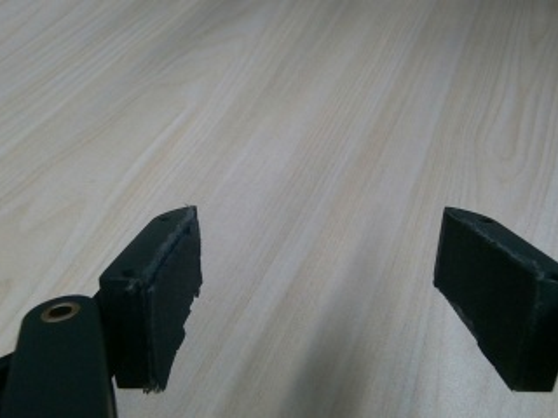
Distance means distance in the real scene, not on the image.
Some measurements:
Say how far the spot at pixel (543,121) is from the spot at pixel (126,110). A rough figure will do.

0.22m

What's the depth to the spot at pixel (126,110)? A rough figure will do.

0.20m

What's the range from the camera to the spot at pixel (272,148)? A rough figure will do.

0.19m

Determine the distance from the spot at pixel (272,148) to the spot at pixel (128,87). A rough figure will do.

0.09m

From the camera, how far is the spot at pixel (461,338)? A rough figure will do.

0.14m

